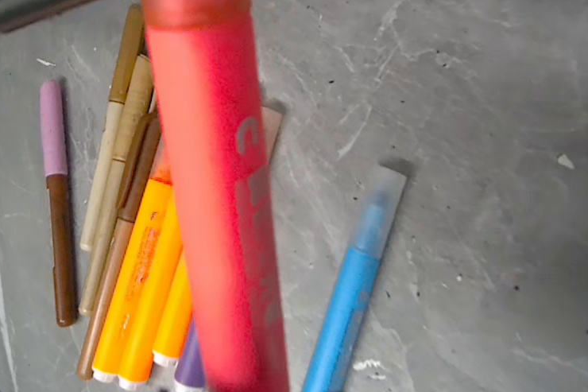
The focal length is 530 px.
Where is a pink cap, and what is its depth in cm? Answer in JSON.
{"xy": [52, 104], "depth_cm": 33.2}
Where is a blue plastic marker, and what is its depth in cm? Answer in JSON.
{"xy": [364, 254], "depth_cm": 22.8}
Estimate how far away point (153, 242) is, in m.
0.28
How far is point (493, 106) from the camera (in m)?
0.23
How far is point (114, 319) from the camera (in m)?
0.27
